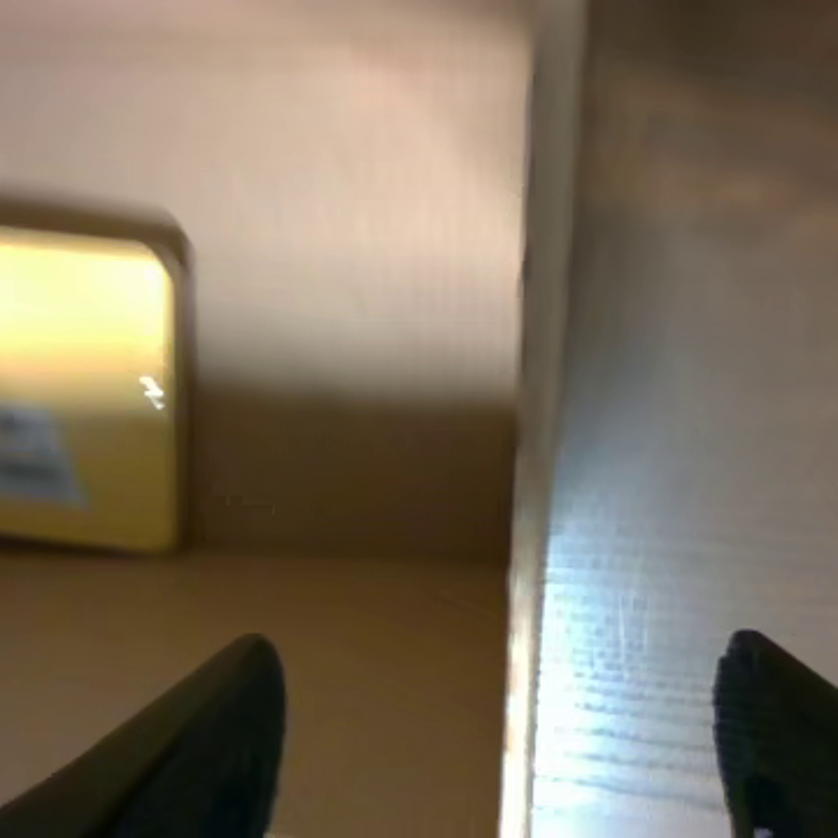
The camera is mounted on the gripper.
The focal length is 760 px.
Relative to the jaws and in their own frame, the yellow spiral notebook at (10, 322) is 12.1 centimeters to the left, 1.4 centimeters up and 10.8 centimeters forward.
